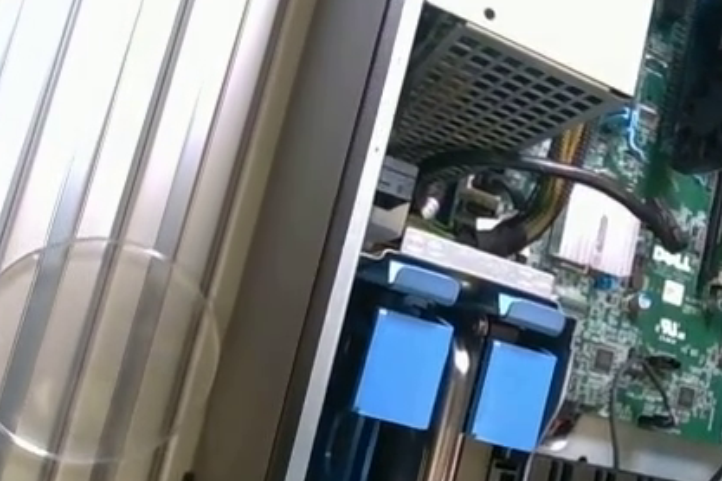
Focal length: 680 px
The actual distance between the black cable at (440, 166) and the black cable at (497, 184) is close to 5.5 cm.
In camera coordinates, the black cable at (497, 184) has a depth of 30.1 cm.
